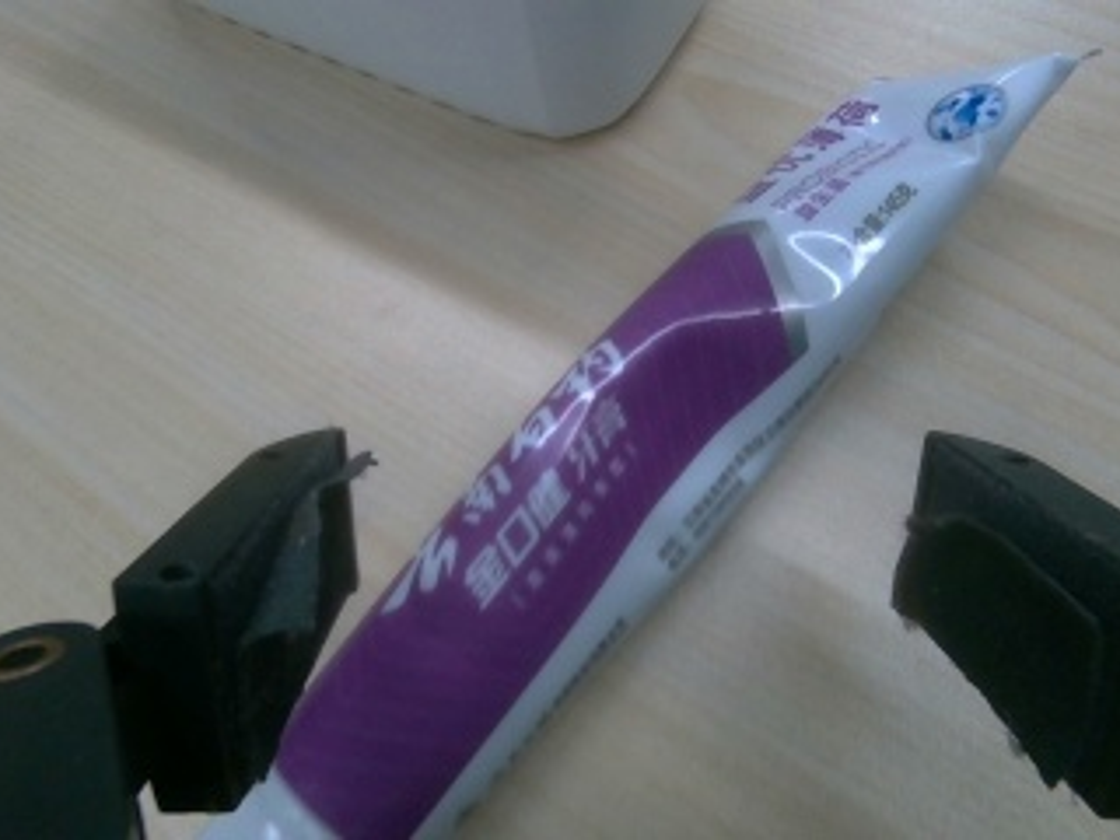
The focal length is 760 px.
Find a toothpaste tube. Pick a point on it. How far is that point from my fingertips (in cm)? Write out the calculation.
Where the fingertips would meet: at (618, 478), depth ≈ 11.2 cm
Toothpaste tube: at (642, 456), depth ≈ 11.9 cm
Forward = object depth − fingertip depth = 11.9 − 11.2 = 0.7 cm
Right of the fingertips ≈ 0.4 cm
Down from the fingertips ≈ -0.3 cm
Total distance = √(forward² + right² + down²) = √(0.7² + 0.4² + (-0.3)²) = 0.9 cm
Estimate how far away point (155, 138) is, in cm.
18.5
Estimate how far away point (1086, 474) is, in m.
0.137
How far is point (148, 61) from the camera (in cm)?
19.4
